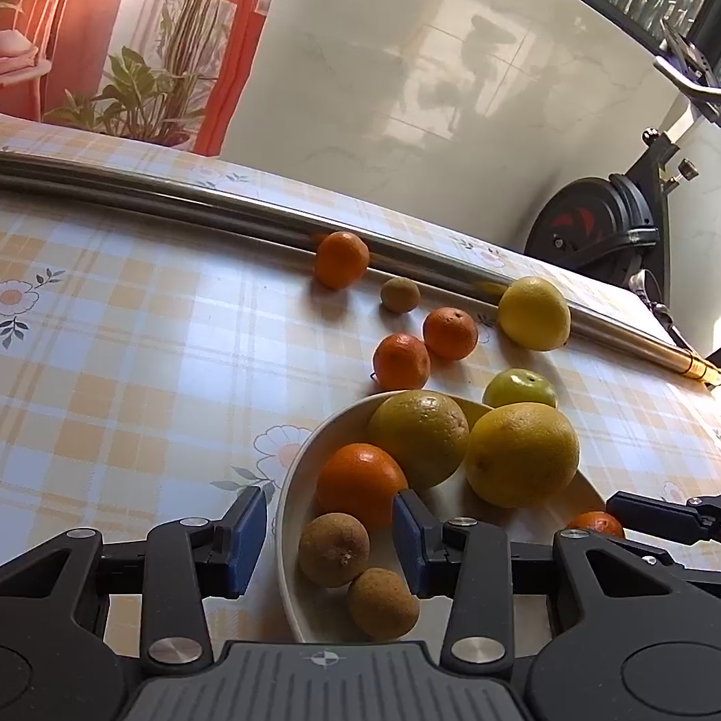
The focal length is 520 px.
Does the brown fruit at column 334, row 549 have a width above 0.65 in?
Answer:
Yes
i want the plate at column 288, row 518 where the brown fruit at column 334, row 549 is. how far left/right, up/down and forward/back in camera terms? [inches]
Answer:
0.7 right, then 0.4 down, then 0.3 back
